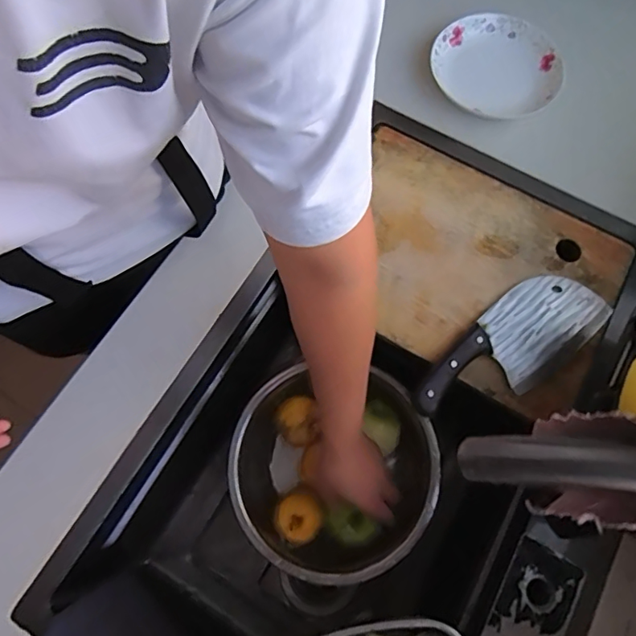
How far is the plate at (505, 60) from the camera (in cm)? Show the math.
Edges: (429, 66), (563, 66)
True span across the view ≈ 18.0 cm
Apparent span = 563 − 429 = 134 px
Focal length ≈ 510 px
Distance from the camera = focal length × true span ÷ apparent span = 510 × 18.0 ÷ 134 = 68.5 cm
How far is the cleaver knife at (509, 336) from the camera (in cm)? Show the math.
Edges: (569, 278), (431, 417)
True span across the view ≈ 21.2 cm
Apparent span = √((569 − 431)² + (417 − 278)²) = 196 px
Distance from the camera = focal length × true span ÷ apparent span = 510 × 21.2 ÷ 196 = 55.2 cm
